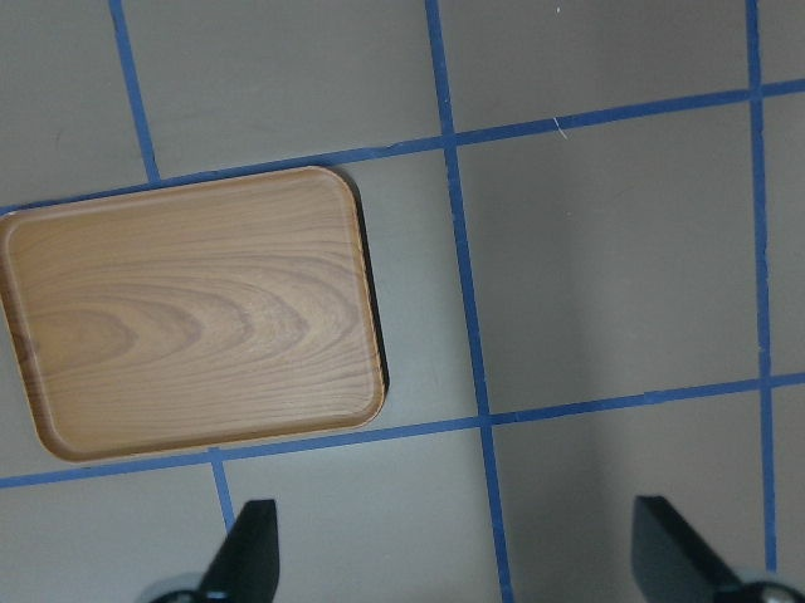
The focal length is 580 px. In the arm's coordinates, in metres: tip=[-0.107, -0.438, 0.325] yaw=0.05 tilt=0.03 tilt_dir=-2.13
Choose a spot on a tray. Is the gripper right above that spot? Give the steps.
Tray: pixel (194, 314)
Spot straight below the gripper: (431, 315)
Offset right in the image ≈ -0.201 m
Offset up in the image ≈ 0.005 m
Image right, in the arm's axes = (cos(yaw), sin(yaw)) = (cos(0.05), sin(0.05)) = (0.999, 0.050)
Image up, in the arm's axes = (-sin(yaw), cos(yaw)) = (-0.050, 0.999)
Move = offset right × image right + offset up × image up = -0.201 × (0.999, 0.050) + 0.005 × (-0.050, 0.999) = (-0.201, -0.005) m
Target = tip + move = (-0.107, -0.438) + (-0.201, -0.005) = (-0.308, -0.443) m
Distance to move = √((-0.201)² + (-0.005)²) = 0.201 m
Lined up (within 0.02 m)? 0.201 ≥ 0.02, so no
